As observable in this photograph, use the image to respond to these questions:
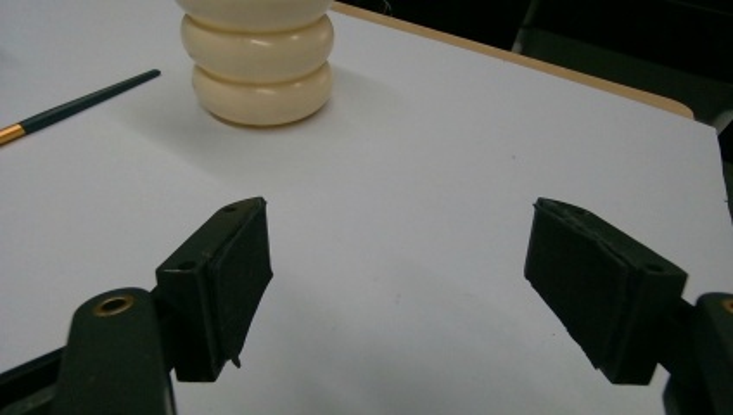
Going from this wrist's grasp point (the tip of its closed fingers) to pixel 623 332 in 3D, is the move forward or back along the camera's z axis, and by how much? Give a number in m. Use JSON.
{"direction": "back", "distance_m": 0.040}

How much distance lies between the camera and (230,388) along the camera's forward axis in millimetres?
143

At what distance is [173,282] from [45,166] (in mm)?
224

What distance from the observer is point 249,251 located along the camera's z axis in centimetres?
8.6

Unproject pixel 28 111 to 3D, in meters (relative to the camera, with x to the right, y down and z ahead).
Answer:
(-0.234, -0.067, 0.260)

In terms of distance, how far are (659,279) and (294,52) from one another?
8.79 inches

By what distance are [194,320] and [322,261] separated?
123 millimetres

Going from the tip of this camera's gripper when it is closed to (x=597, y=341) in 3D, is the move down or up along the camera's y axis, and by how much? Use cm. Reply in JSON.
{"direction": "down", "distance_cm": 2.2}

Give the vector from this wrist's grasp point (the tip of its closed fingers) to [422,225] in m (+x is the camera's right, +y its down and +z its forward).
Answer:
(0.023, 0.004, 0.101)

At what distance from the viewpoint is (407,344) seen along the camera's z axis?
162 mm

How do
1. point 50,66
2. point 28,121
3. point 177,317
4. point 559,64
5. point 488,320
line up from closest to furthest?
1. point 177,317
2. point 488,320
3. point 28,121
4. point 50,66
5. point 559,64

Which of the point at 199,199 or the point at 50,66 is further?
the point at 50,66

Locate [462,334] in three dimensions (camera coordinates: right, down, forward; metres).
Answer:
(0.043, 0.057, 0.167)

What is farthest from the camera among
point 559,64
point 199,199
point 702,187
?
point 559,64

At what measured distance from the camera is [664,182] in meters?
0.267

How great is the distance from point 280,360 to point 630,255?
129 mm

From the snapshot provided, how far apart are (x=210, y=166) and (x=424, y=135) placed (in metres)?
0.150

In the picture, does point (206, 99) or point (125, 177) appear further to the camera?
point (206, 99)

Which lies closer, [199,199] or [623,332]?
[623,332]

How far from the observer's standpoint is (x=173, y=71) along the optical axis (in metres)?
0.318

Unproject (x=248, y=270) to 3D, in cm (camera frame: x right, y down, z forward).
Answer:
(-2.6, 1.4, 8.5)

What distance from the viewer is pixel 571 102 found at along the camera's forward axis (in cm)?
33.9

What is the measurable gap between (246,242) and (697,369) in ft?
0.284

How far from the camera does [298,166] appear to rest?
240mm

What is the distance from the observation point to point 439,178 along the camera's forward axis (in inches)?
9.62

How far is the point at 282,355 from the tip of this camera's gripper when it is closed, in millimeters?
81

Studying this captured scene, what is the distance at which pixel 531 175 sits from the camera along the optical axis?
0.256m
